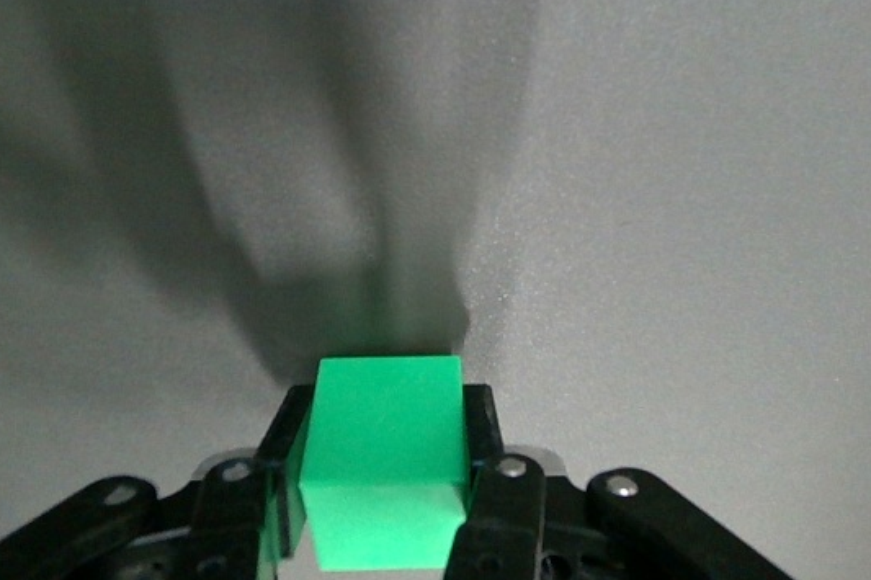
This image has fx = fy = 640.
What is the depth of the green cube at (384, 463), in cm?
13.3
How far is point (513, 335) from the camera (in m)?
0.160
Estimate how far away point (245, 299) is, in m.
0.142
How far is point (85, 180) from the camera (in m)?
0.121
